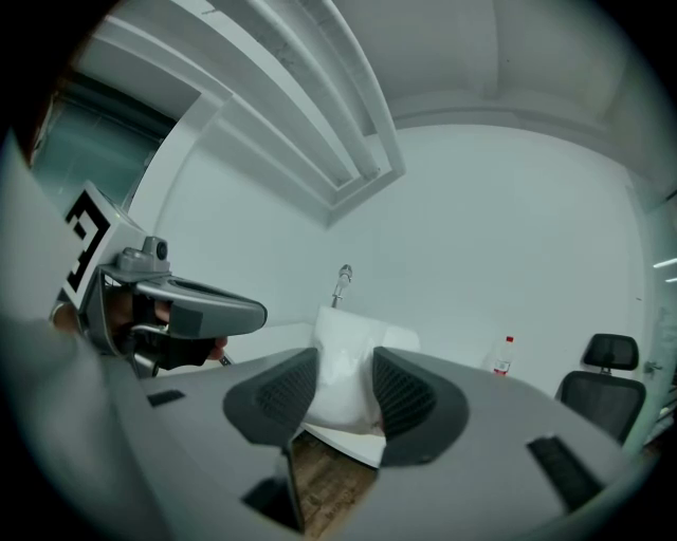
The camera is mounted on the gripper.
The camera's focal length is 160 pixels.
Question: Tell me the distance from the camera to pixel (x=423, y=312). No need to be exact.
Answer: Somewhere near 74 centimeters.

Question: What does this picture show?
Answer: A wide-angle view from a gripper shows its two dark, textured fingers around a soft-looking white object, with another hand-held gripper on the left and a white-walled room with a bottle and a black chair behind.

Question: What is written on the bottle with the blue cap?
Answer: The bottle's cap is red, not blue, and any writing on it is too small to read.

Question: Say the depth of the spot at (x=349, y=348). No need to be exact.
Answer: That's 11 centimeters.

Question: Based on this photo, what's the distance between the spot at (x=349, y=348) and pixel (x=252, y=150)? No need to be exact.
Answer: 95 centimeters

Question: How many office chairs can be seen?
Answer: There is one office chair, on the right side.

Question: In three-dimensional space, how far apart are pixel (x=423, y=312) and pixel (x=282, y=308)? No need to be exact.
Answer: I'd say 78 centimeters.

